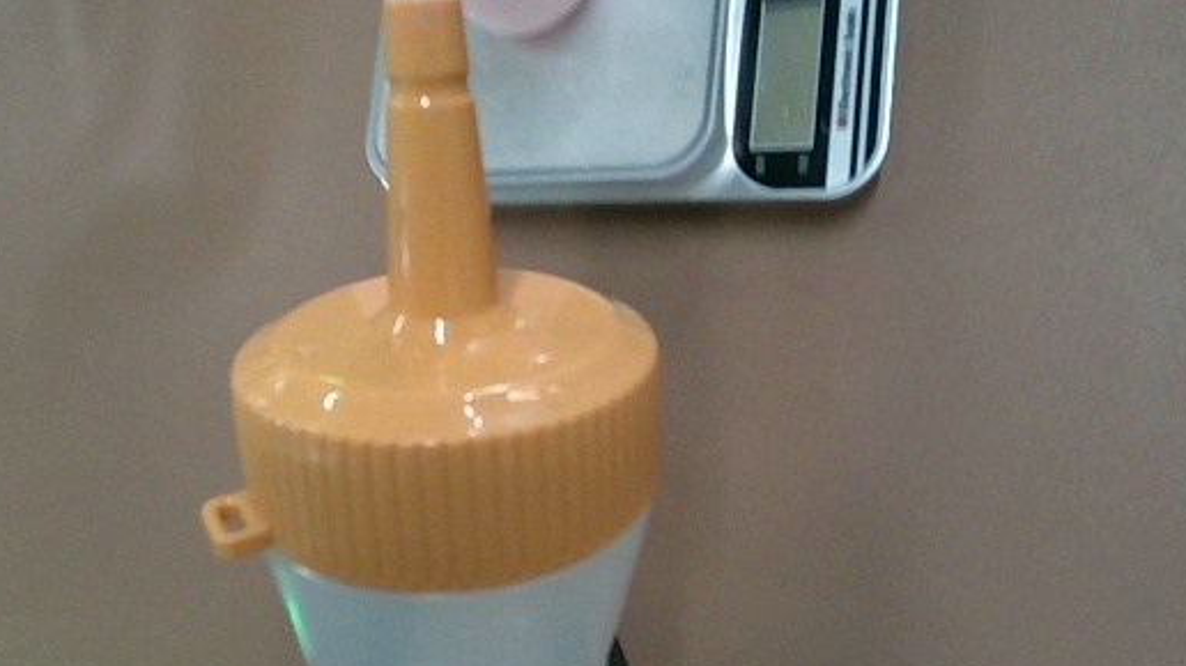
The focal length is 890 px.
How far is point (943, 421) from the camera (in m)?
0.287
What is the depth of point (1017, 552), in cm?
27.3
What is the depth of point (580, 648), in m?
0.106
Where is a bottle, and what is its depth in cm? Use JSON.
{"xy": [444, 421], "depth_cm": 8.5}
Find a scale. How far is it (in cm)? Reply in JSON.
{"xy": [720, 65], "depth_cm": 30.4}
